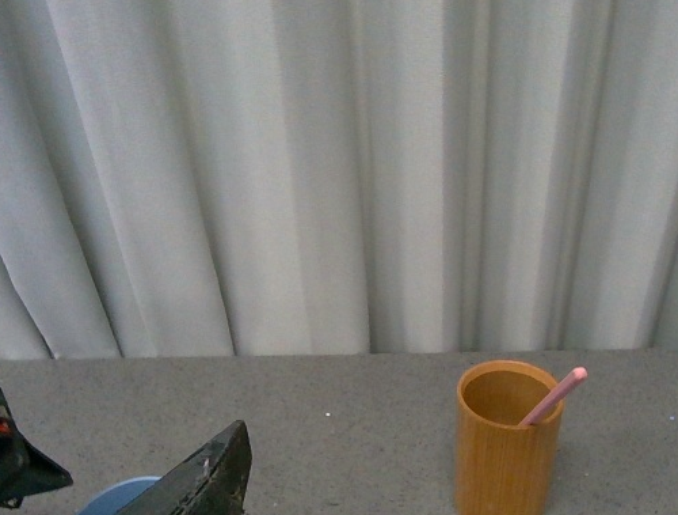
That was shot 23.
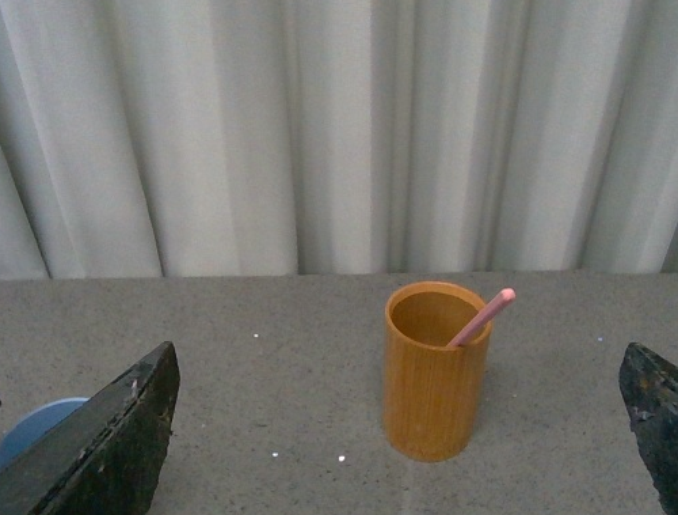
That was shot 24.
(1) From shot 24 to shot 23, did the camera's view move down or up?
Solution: up
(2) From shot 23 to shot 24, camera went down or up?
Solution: down
